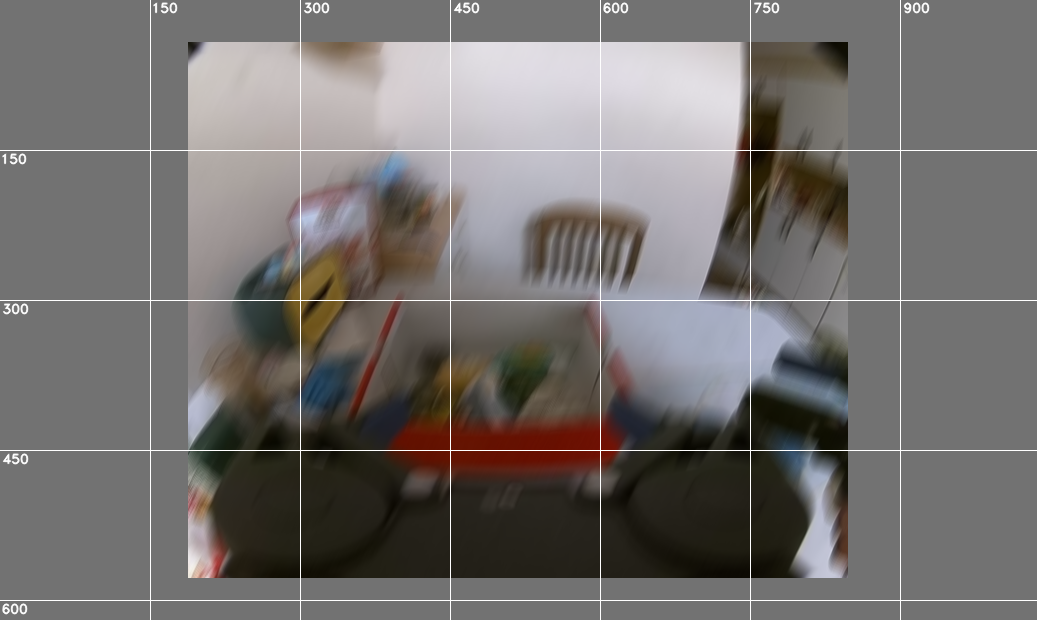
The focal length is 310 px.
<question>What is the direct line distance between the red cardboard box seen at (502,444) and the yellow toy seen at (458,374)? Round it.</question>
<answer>About 14 cm.</answer>
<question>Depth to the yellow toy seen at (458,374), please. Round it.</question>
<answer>About 39 cm.</answer>
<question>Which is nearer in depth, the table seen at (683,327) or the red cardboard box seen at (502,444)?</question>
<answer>The red cardboard box.</answer>
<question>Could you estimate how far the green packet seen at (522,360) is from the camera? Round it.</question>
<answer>About 40 cm.</answer>
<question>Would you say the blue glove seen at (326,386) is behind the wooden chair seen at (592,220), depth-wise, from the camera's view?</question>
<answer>No.</answer>
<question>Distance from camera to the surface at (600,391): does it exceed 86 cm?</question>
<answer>No.</answer>
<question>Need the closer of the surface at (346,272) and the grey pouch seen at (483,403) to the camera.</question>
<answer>The grey pouch seen at (483,403).</answer>
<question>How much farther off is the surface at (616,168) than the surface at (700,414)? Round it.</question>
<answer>About 73 cm.</answer>
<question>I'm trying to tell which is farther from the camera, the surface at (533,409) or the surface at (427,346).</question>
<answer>The surface at (427,346).</answer>
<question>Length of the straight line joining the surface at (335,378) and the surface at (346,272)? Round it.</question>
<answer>About 27 cm.</answer>
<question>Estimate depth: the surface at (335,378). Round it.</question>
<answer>About 39 cm.</answer>
